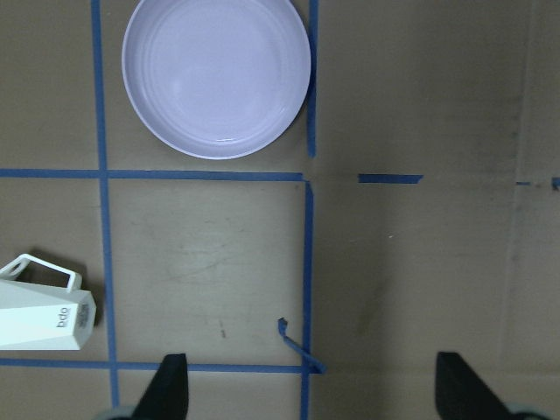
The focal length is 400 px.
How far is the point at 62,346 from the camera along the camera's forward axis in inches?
17.36

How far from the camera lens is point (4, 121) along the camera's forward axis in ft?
1.514

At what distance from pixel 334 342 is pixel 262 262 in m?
0.134

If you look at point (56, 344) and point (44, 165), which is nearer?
point (56, 344)

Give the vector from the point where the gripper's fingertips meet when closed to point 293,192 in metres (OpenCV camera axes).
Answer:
(0.000, -0.079, 0.310)

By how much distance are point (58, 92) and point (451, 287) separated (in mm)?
510

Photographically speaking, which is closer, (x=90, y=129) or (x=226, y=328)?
(x=90, y=129)

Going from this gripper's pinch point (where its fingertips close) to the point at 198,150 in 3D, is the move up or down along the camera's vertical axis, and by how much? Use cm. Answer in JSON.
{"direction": "up", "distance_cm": 12.4}

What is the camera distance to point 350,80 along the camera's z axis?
17.74 inches

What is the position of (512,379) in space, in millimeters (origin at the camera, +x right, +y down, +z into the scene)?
(285, 212, 503)

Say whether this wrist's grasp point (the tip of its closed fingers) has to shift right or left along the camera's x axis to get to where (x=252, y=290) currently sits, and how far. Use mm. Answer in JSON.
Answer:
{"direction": "left", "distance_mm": 50}

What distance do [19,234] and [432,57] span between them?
520 mm

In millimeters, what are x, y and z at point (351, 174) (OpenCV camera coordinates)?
(78, -40, 467)

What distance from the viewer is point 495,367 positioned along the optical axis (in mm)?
501

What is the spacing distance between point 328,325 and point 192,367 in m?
0.178

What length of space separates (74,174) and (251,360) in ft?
1.009

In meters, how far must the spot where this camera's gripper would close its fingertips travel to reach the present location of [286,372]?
0.373

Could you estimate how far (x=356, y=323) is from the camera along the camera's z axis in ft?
1.621

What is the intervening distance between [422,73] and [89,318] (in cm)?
47.1

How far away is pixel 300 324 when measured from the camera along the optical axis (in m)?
0.495

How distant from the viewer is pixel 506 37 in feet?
1.452

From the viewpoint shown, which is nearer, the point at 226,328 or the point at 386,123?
the point at 386,123

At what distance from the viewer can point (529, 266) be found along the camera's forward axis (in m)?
0.481

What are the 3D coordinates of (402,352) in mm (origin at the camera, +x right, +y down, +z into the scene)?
(146, 176, 499)

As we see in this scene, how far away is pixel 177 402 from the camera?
131 mm
